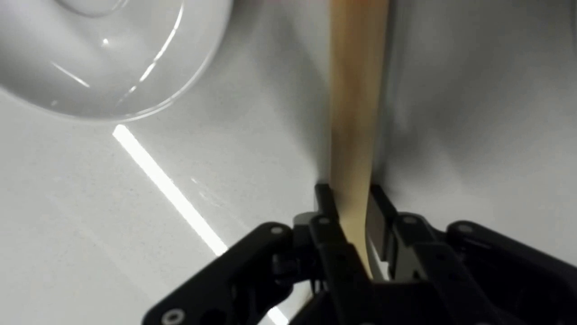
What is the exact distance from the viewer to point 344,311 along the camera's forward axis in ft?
0.243

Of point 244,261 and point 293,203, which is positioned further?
point 293,203

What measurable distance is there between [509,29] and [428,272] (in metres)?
0.112

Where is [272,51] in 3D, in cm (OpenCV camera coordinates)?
(-0.7, -4.8, 14.0)

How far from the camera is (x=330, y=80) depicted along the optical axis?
0.143 meters

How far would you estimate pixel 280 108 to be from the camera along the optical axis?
15.0cm

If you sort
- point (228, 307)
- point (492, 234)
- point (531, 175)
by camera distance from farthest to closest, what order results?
point (531, 175)
point (492, 234)
point (228, 307)

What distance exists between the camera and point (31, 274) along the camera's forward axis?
0.617 ft

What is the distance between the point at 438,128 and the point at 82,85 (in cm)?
15.8

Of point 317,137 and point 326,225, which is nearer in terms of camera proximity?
point 326,225

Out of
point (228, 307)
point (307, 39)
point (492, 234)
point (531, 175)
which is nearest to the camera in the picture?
point (228, 307)

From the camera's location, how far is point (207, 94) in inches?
5.80

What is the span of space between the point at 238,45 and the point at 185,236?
0.337 feet

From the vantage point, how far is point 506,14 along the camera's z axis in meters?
0.136

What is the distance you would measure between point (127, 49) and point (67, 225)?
0.103 m

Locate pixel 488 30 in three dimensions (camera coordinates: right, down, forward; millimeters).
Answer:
(83, -56, 138)

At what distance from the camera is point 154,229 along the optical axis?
0.579ft

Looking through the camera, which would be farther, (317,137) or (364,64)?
(317,137)

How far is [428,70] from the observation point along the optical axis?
5.68 inches

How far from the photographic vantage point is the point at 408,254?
108 mm

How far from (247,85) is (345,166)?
57mm

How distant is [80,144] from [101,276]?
80 mm

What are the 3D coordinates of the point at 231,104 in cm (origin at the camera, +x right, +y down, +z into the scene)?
(-2.6, -2.7, 14.9)
